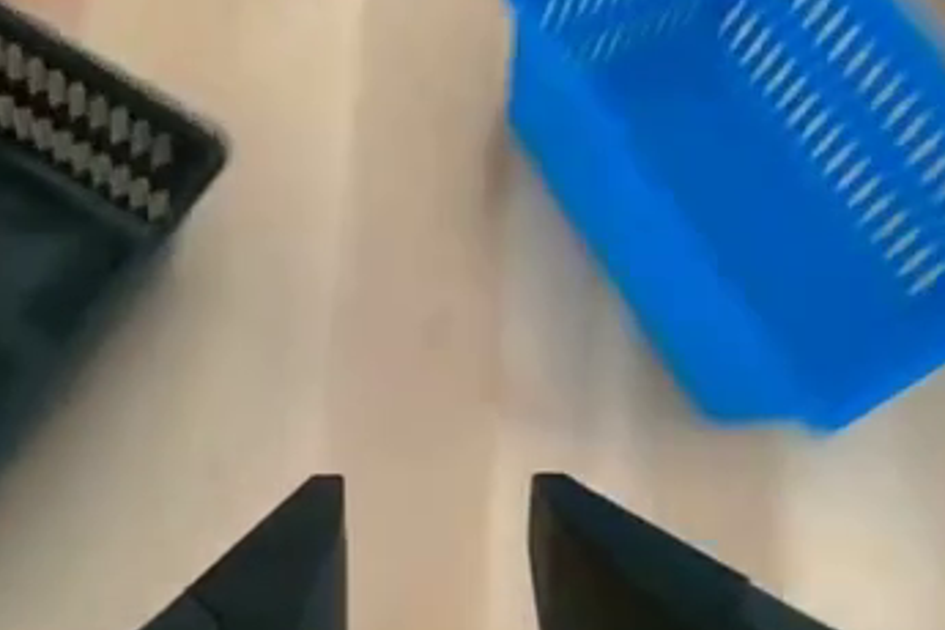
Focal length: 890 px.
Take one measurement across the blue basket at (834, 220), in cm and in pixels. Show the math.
Actual size ≈ 11.4 cm
Edges: (601, 256), (931, 38)
Apparent size = √((931 − 601)² + (256 − 38)²) = 396 px
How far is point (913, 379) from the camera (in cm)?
21.9
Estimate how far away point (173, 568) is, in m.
0.239
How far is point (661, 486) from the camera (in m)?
0.266
